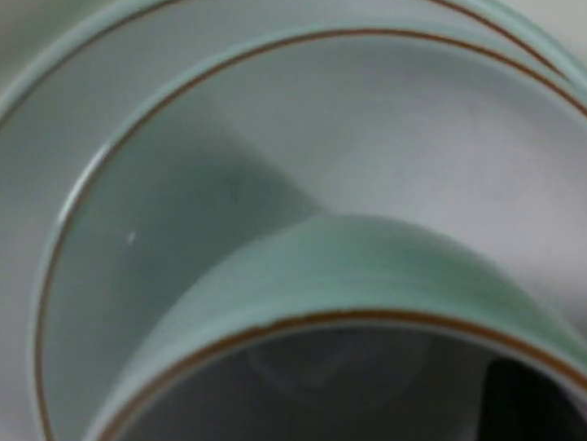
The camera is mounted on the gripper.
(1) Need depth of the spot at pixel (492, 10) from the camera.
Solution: Estimated at 18.8 centimetres.
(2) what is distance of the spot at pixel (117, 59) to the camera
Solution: Somewhere near 18.5 centimetres.
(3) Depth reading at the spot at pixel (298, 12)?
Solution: 18.3 centimetres from the camera.
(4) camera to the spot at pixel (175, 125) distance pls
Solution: Roughly 18.9 centimetres from the viewpoint.
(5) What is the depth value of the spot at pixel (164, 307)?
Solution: That's 19.3 centimetres.
